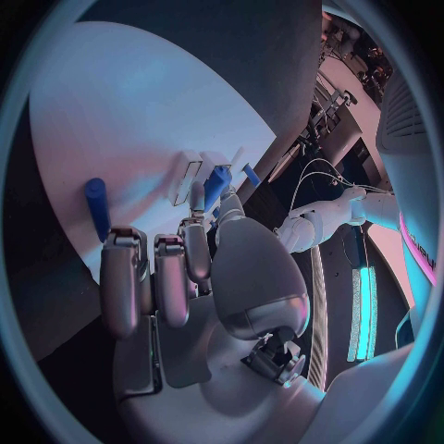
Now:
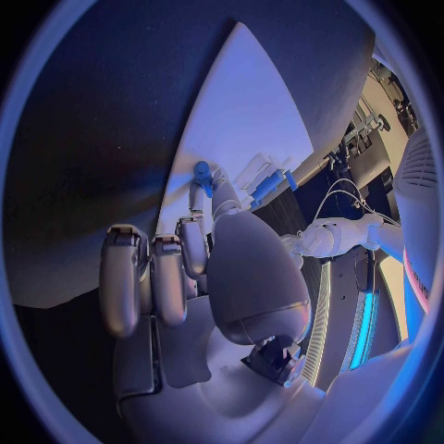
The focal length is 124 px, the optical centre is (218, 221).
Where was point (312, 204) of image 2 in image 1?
[287, 195]
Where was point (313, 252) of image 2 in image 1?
[292, 248]
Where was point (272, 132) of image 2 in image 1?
[185, 121]
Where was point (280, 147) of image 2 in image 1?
[217, 139]
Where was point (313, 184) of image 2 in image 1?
[287, 174]
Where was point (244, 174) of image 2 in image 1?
[173, 188]
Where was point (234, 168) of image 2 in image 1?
[150, 187]
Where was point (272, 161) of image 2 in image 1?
[207, 160]
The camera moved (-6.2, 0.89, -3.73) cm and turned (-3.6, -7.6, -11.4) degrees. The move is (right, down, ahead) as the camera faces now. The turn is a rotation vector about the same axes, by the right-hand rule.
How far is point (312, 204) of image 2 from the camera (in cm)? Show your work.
Match in image 1: (287, 195)
Lens distortion: too large to triangulate
Depth by eye ~ 226.5 cm
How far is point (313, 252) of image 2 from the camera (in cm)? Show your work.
Match in image 1: (292, 248)
Lens distortion: too large to triangulate
Depth by eye ~ 31.8 cm
